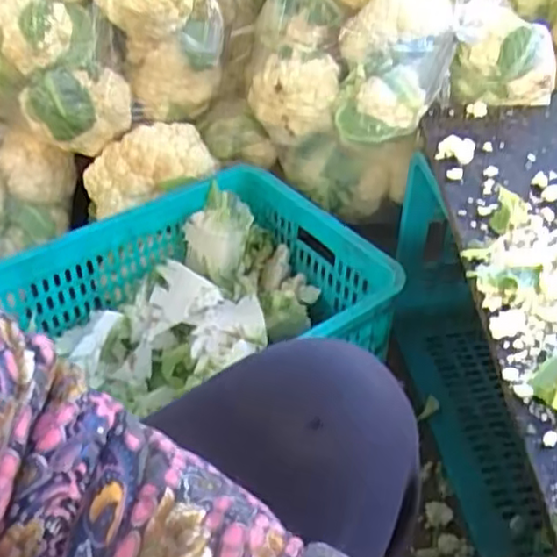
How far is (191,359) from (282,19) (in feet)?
1.60

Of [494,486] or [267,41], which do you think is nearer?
[494,486]

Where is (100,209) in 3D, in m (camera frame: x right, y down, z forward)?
(-0.275, -0.107, 1.003)

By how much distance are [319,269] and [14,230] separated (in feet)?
1.57

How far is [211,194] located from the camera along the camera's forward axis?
92.9 centimetres

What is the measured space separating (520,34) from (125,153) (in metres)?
0.59

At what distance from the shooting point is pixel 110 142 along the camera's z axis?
1.02 meters

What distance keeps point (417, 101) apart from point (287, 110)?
18.6 centimetres

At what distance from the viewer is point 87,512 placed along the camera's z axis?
311 mm

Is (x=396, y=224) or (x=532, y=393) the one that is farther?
(x=396, y=224)

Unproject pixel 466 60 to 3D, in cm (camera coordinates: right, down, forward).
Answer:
(26.7, -31.1, 92.6)

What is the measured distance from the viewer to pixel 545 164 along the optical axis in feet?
2.69

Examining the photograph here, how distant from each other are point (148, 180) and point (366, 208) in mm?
339

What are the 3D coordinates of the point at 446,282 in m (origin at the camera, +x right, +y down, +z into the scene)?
(0.259, 0.004, 1.033)

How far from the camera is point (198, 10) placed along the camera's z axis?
38.93 inches

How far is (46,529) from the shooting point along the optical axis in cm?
30.6

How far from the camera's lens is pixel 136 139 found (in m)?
0.99

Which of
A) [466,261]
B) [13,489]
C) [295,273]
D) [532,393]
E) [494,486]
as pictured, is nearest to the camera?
[13,489]

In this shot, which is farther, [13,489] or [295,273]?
[295,273]

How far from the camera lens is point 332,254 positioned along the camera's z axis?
902 millimetres

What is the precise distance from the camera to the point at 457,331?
107.2cm

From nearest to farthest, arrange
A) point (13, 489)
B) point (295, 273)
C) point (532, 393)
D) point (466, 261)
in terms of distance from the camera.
1. point (13, 489)
2. point (532, 393)
3. point (466, 261)
4. point (295, 273)

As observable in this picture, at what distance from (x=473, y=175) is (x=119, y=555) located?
2.121 feet
